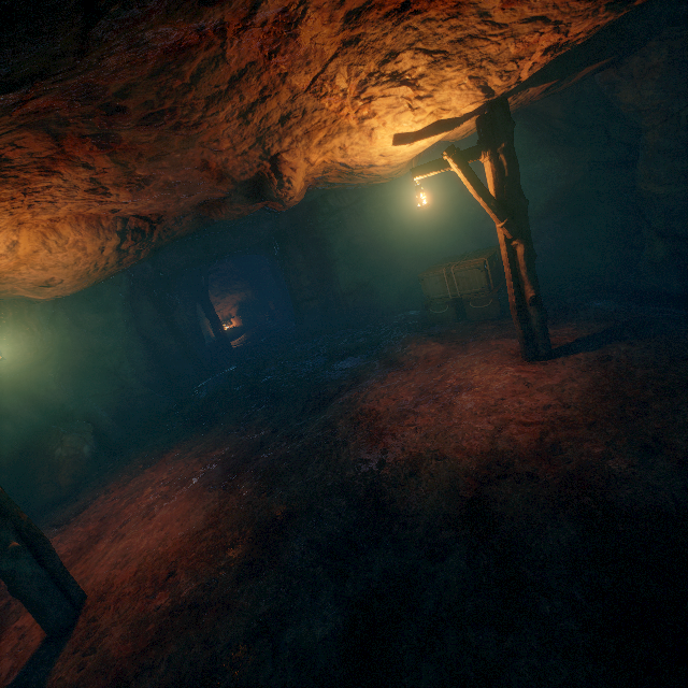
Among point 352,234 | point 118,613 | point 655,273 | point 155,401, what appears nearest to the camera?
point 118,613

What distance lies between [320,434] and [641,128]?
9.20 metres

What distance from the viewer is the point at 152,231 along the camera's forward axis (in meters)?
7.39

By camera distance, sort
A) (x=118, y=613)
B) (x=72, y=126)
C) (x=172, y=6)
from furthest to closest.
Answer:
1. (x=118, y=613)
2. (x=72, y=126)
3. (x=172, y=6)

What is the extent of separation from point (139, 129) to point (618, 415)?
7.15 m

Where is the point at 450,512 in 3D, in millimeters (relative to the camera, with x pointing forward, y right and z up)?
(4312, 1341, -2109)

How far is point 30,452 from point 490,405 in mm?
11620

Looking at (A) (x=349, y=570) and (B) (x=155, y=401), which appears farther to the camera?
(B) (x=155, y=401)

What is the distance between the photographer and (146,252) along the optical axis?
25.9ft

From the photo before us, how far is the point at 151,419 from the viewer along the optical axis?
11.8m

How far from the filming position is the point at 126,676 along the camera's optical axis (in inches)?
147

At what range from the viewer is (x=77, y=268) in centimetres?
702

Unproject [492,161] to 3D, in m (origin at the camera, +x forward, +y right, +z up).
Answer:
(5.88, 2.55, 3.12)

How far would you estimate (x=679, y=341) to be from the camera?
5.96 meters

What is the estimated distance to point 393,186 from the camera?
12.5 metres

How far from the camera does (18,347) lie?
28.6 feet

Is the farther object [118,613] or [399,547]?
[118,613]

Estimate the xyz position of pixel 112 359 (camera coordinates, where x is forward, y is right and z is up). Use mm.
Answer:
(11688, -7871, -530)

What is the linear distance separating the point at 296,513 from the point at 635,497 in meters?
4.23

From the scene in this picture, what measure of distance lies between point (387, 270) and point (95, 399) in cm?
1164

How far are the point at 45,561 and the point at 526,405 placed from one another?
7.41m

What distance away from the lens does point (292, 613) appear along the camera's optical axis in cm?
374

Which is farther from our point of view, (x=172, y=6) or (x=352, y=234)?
(x=352, y=234)
